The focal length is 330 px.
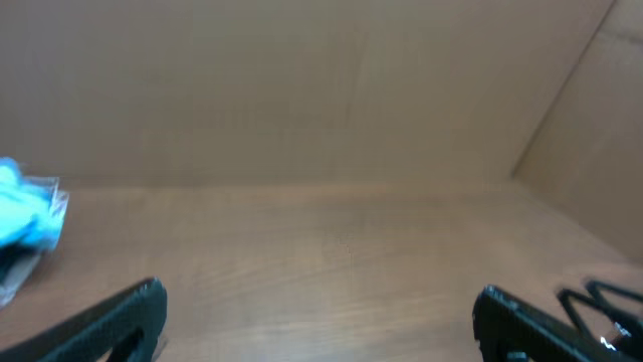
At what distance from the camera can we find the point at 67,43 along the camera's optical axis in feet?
1.685

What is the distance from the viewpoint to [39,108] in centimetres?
55.0

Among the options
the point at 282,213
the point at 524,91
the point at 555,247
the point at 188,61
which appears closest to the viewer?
the point at 188,61

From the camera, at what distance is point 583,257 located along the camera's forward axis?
788 mm

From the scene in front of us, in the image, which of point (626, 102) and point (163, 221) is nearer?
point (163, 221)

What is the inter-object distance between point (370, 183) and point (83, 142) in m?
0.645

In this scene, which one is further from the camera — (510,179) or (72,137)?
(510,179)

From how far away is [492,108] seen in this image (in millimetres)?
893

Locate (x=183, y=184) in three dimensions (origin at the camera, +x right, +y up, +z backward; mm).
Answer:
(-306, -6, -716)

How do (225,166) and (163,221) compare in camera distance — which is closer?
(163,221)

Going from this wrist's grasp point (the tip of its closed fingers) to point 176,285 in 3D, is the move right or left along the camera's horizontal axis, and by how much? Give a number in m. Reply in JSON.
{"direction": "left", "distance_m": 0.225}

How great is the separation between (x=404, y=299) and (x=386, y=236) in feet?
0.527

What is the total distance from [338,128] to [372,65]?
0.156 metres

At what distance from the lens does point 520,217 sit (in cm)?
89.5

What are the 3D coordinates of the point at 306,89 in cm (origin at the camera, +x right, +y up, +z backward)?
(-3.3, 19.3, -68.7)

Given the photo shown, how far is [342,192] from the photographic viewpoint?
2.687ft

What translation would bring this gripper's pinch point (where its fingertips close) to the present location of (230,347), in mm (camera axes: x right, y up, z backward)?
(-123, -189, -342)

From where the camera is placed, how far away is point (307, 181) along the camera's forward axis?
2.698ft

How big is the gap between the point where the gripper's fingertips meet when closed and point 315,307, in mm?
455

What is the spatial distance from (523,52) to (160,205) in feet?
3.057

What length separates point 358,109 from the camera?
2.470 ft

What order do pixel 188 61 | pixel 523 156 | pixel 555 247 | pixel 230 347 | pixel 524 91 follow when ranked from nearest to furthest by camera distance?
pixel 230 347, pixel 188 61, pixel 555 247, pixel 524 91, pixel 523 156

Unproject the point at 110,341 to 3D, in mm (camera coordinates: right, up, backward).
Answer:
(-47, -35, -71)

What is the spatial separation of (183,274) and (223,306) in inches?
3.59

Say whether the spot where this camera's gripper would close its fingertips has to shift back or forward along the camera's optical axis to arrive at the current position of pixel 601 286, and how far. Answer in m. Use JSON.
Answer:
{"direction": "forward", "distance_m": 0.316}

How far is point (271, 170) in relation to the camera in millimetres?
770

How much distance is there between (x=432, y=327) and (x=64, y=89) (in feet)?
2.399
